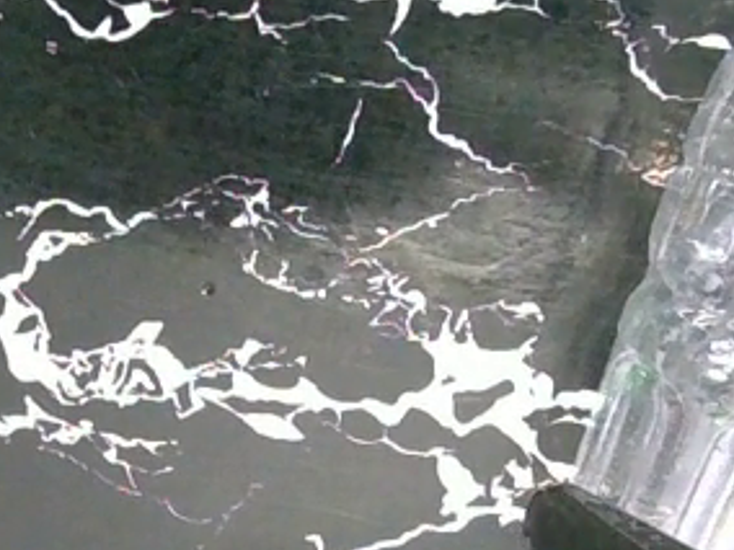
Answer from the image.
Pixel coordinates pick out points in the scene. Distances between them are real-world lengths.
**Question:** dist point column 345, row 502 to point column 241, row 538?
**Answer:** 32 millimetres

**Question:** distance from point column 37, row 367 to point column 577, row 171?
**Answer:** 143 millimetres

**Question:** What is the true 3D distance from point column 285, row 336 to point column 285, row 324?
**Answer:** 4 millimetres

**Question:** which one is more distant point column 345, row 502 or point column 102, row 140
**Answer:** Point column 345, row 502

**Question:** How much distance separates the camera from point column 285, row 324?
**Answer:** 256 millimetres

**Question:** Where along the depth axis is point column 577, row 171, counting from the camera?
**Answer:** 247 millimetres

